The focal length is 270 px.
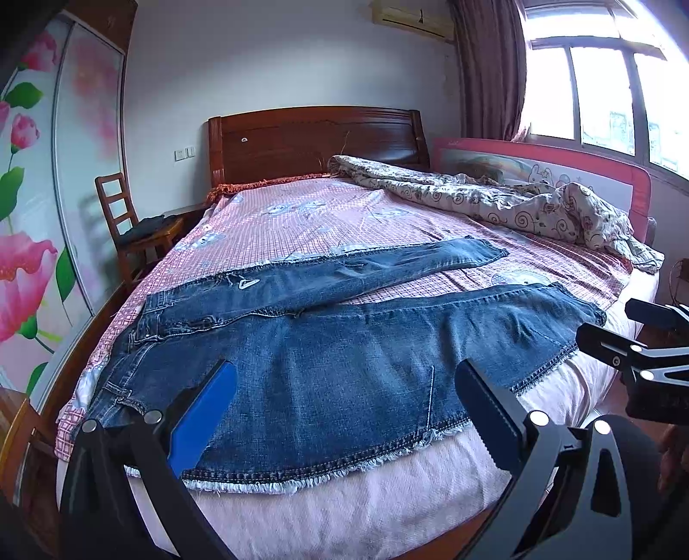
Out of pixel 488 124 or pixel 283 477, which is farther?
pixel 488 124

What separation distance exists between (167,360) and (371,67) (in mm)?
2281

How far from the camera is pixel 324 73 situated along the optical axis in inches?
60.24

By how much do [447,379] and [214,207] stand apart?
142.2 cm

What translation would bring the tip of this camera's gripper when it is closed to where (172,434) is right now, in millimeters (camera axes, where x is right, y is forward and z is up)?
(-52, -71, -9)

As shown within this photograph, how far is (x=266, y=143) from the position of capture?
166.9cm

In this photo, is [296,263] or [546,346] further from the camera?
[296,263]

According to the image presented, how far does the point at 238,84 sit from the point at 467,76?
1.97 m

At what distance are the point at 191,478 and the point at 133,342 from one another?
0.24m

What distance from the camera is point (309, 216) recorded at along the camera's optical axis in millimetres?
865

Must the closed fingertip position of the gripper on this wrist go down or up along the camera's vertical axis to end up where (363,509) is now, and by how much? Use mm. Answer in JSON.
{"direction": "down", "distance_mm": 150}

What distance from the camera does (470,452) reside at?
0.642ft

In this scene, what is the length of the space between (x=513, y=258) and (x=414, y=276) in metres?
0.27

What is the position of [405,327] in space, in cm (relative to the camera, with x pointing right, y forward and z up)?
(8.2, 34.5, -5.1)

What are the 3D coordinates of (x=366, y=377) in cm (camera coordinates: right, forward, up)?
(2.5, 28.1, -9.7)

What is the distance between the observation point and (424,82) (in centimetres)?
165.3

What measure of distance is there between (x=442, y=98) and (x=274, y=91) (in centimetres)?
141.1

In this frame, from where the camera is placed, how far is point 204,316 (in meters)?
0.36

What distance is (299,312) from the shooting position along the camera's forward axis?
1.242 feet

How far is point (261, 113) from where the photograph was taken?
1.57m

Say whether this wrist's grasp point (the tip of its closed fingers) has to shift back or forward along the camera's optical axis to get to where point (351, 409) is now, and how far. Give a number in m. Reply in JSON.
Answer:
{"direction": "forward", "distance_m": 0.116}

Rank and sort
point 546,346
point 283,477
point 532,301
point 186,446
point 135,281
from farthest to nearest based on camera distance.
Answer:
point 135,281
point 532,301
point 546,346
point 283,477
point 186,446

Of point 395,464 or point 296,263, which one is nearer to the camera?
point 395,464

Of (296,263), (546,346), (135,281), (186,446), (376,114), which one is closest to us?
(186,446)

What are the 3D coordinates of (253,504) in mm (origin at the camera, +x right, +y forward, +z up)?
(-80, 165, -188)

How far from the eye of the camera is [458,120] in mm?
1868

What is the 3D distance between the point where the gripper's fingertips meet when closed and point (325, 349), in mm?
195
